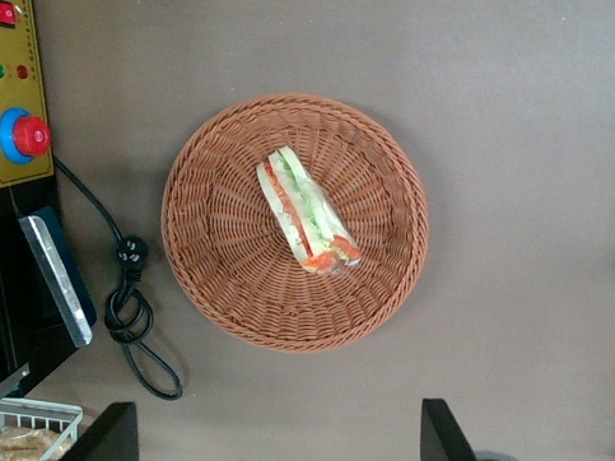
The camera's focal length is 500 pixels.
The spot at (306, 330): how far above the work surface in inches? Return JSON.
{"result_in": 1.7}

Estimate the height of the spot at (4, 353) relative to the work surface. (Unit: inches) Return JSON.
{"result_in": 5.7}

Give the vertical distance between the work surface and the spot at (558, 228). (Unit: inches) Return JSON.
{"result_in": 0.0}

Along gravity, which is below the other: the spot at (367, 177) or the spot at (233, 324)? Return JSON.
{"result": "spot at (367, 177)"}

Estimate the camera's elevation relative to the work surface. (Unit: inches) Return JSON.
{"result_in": 22.6}

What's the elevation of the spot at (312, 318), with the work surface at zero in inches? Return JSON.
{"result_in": 1.2}

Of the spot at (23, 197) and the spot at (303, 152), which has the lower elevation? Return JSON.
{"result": "spot at (303, 152)"}

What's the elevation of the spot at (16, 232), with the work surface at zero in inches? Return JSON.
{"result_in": 3.9}

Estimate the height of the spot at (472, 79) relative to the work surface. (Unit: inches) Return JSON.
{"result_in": 0.0}

